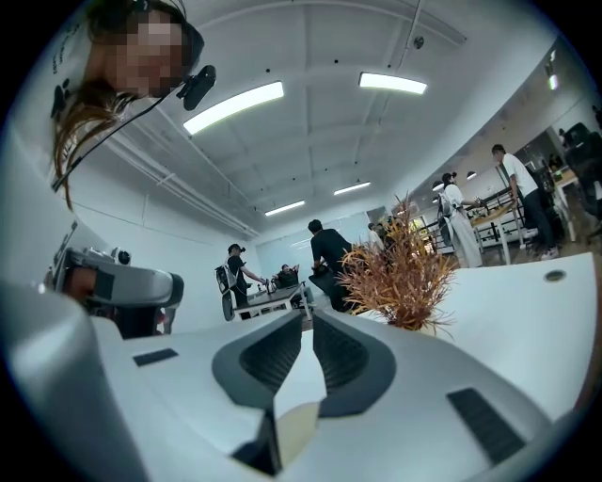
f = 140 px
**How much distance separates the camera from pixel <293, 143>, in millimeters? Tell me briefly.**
Along the camera's viewing axis, pixel <293, 143> is 3107 mm out.

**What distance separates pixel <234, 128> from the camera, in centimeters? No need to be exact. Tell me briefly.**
The range from the camera to pixel <234, 128> is 224 cm.

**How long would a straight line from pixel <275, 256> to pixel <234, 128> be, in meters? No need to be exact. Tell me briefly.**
The distance separating pixel <275, 256> and pixel <234, 128> is roughly 4.20 m.

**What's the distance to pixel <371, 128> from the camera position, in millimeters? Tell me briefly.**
From the lens, pixel <371, 128> is about 3066 mm away.

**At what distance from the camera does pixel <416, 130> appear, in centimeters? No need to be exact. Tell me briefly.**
The depth of pixel <416, 130> is 260 cm.

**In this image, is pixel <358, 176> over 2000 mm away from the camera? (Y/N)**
Y

